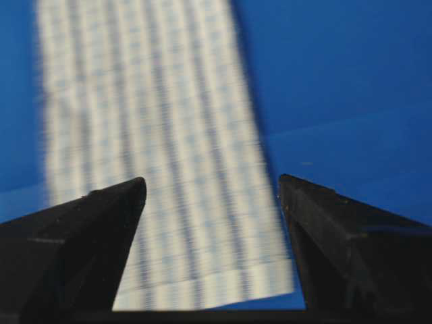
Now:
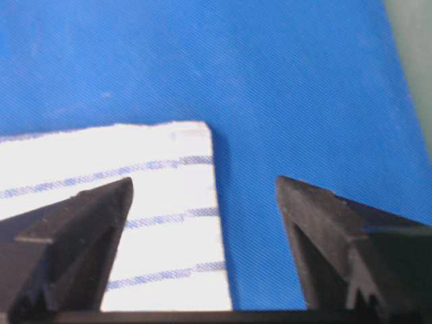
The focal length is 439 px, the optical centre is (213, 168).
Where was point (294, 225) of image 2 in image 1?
on the gripper
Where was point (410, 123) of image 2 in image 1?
out of view
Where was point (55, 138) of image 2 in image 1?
out of view
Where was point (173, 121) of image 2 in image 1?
out of view
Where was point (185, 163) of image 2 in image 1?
out of view
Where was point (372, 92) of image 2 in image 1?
out of view
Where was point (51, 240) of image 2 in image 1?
on the gripper
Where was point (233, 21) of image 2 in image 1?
out of view
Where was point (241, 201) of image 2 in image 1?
out of view
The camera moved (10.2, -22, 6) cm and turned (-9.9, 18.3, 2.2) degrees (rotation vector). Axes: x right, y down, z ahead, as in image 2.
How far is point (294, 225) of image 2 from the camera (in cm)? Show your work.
Same point in image 1: it moves with the camera, so can't triangulate
Estimated depth ≈ 14.0 cm
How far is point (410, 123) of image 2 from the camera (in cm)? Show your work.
Same point in image 1: out of view, so can't triangulate
Estimated depth ≈ 25.7 cm
